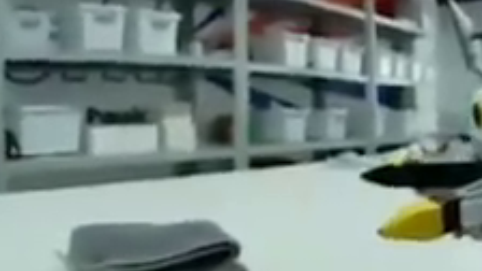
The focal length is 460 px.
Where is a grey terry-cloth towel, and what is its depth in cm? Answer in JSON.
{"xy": [128, 263], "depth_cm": 45.8}
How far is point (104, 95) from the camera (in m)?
3.033
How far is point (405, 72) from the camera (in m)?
4.078
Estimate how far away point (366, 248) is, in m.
0.643
